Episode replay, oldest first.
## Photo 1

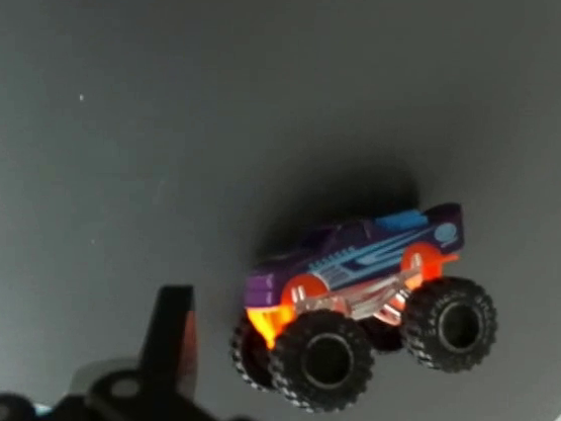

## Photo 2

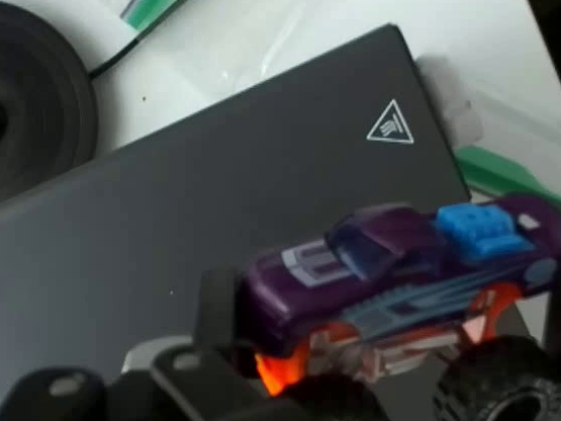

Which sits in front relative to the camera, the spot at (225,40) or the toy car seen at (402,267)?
The toy car seen at (402,267)
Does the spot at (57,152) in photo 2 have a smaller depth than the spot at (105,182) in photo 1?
No
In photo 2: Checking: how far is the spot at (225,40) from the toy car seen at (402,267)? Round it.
34 cm
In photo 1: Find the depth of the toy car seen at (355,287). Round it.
21 cm
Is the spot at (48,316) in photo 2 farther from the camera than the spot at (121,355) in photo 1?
Yes
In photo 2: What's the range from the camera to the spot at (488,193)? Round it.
47 cm
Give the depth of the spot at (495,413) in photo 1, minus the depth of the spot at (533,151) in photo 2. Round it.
-14 cm
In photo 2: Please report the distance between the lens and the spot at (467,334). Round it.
16 cm
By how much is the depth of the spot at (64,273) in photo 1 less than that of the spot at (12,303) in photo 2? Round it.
6 cm
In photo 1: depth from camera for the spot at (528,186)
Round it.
26 cm
